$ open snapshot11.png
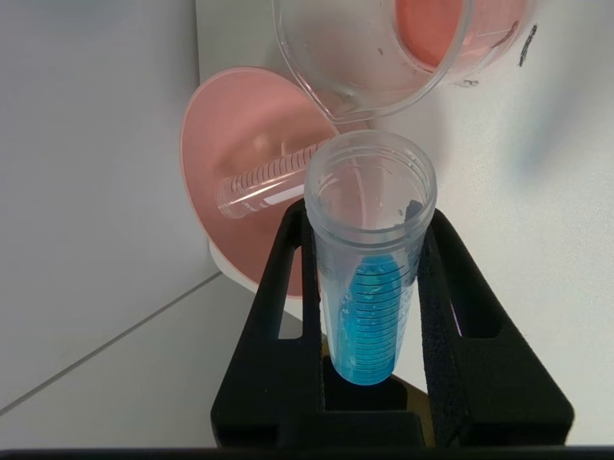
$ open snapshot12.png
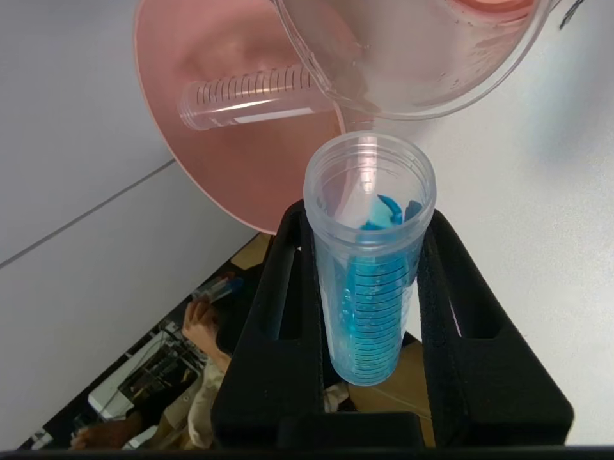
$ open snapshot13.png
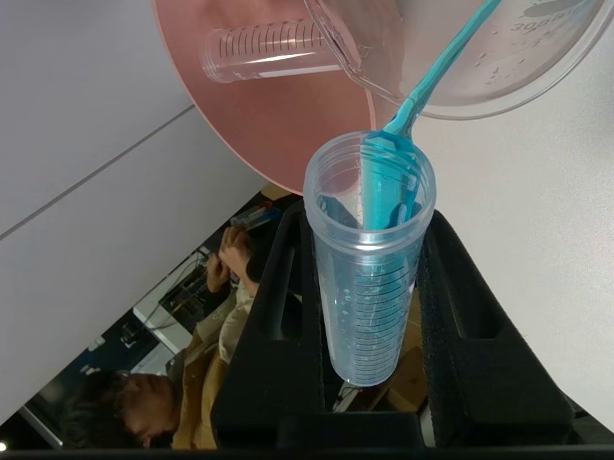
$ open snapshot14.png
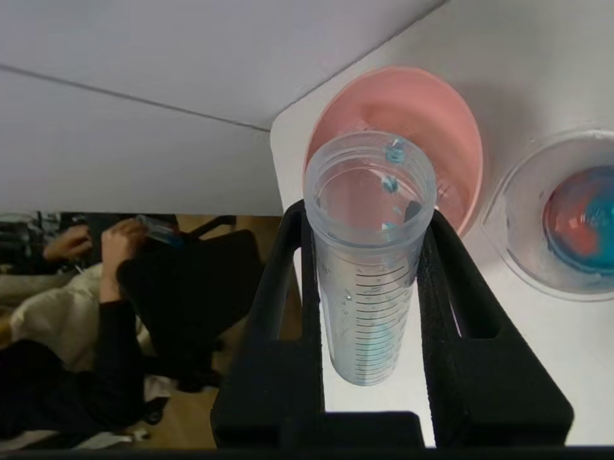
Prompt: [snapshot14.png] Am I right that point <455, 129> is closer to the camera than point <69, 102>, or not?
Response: Yes

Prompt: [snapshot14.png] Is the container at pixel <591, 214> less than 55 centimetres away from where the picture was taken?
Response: Yes

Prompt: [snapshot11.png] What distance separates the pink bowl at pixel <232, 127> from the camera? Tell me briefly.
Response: Maybe 30 centimetres.

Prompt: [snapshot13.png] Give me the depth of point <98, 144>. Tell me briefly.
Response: 36 centimetres from the camera.

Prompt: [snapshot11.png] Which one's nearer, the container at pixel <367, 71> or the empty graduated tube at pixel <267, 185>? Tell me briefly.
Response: The container sits closer.

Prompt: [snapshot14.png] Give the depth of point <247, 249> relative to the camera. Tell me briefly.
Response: 108 centimetres, roughly.

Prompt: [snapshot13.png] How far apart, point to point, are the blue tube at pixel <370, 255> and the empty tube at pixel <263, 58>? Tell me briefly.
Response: Best guess: 16 centimetres.

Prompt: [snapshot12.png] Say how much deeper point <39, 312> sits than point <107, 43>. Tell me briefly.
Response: Estimated 13 centimetres.

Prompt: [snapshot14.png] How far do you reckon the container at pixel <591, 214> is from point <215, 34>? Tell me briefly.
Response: I'd say 31 centimetres.

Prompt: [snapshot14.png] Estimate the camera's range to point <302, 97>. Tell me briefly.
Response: It's 45 centimetres away.

